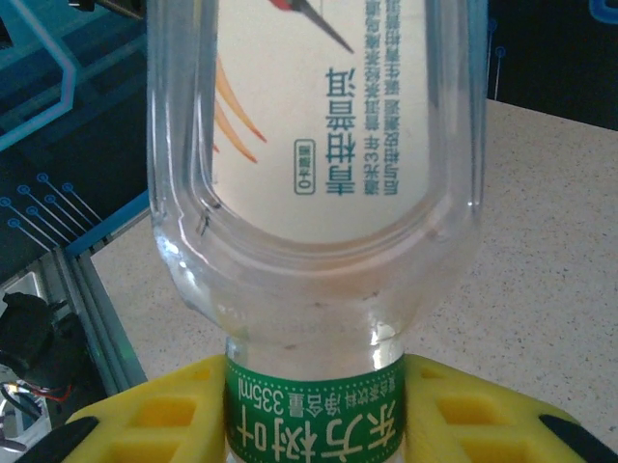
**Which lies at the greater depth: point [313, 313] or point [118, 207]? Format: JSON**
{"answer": "point [118, 207]"}

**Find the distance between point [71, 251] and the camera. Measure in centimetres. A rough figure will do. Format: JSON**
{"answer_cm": 75}

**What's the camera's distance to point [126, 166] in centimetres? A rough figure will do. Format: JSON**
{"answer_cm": 76}

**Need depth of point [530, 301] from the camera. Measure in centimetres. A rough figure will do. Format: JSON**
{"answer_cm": 41}

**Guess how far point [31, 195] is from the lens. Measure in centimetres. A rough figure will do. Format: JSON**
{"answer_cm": 68}

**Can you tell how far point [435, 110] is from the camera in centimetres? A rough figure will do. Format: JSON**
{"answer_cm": 6}

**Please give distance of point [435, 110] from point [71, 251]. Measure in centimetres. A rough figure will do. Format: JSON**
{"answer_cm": 85}

